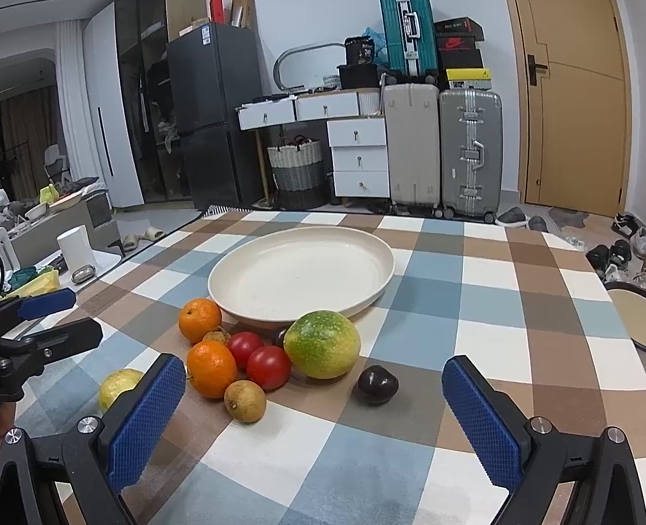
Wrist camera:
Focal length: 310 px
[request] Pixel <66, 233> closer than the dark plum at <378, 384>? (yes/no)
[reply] No
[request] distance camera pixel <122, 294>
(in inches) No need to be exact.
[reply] 14 inches or so.
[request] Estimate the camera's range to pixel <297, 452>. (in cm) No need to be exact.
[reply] The depth is 16 centimeters.
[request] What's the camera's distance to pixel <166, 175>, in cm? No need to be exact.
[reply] Depth: 251 centimeters.
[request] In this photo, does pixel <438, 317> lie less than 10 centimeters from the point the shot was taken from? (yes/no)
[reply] No
